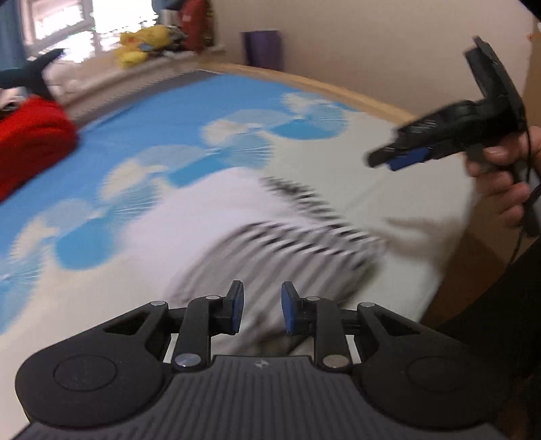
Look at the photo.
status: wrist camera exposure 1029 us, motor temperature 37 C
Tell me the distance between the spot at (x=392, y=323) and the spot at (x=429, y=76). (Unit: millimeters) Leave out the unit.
1054
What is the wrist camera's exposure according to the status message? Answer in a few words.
1029 us
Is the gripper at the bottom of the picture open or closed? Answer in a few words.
It is open.
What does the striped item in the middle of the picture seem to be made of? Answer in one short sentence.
It seems to be made of soft fabric.
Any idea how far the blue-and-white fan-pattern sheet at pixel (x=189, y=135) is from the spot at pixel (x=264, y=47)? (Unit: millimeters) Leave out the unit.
867
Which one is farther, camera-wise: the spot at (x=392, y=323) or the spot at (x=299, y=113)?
spot at (x=299, y=113)
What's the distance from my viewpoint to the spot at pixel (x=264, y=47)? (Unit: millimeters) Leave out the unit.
1091
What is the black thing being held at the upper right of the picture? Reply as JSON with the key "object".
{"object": "handheld gripper"}
